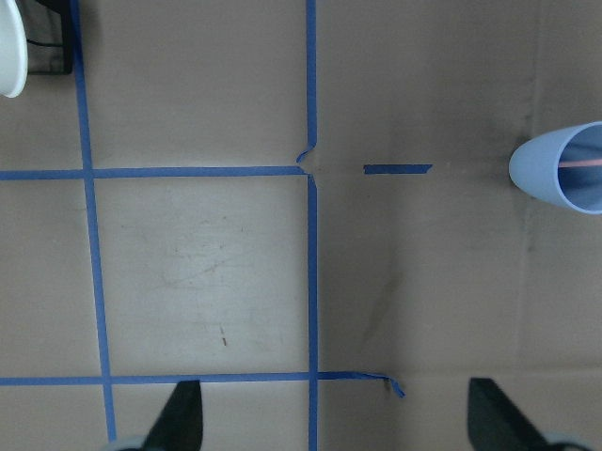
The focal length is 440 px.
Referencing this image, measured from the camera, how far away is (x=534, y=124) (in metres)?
0.467

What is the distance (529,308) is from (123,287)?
0.463 metres

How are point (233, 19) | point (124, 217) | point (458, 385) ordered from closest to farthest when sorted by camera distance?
1. point (233, 19)
2. point (124, 217)
3. point (458, 385)

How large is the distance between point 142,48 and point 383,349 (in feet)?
1.381

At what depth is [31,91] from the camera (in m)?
0.450

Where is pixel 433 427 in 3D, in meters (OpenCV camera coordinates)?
(0.154, 0.244, 0.524)

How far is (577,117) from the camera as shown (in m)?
0.467

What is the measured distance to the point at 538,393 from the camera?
51.9 cm

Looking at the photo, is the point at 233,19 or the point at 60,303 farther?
the point at 60,303

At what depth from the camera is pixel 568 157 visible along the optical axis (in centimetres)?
45.2

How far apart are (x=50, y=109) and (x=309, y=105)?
27.1 cm

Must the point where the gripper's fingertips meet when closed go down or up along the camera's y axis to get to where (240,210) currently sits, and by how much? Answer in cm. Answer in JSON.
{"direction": "up", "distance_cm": 7.4}

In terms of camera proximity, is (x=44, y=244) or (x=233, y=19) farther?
(x=44, y=244)

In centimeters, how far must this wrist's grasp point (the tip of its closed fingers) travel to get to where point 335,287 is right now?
33.3

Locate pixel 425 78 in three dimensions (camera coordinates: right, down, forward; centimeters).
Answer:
(12.6, -15.4, 45.6)

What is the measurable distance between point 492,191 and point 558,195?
0.340ft

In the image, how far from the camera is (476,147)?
0.470 m

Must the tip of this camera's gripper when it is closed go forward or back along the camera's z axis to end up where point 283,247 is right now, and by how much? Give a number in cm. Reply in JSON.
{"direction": "forward", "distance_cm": 32.3}

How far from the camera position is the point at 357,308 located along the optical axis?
497 millimetres

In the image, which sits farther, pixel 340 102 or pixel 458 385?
pixel 458 385

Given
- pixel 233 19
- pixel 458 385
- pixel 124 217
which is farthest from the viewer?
pixel 458 385

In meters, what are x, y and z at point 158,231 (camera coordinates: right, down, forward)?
(-0.161, 0.007, 0.478)

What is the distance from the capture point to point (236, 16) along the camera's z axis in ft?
1.451

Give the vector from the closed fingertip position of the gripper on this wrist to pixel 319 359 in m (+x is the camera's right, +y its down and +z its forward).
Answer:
(0.005, 0.098, 0.346)

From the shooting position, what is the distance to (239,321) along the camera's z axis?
1.631ft

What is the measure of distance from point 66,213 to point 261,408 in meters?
0.313

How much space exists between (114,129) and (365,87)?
268 millimetres
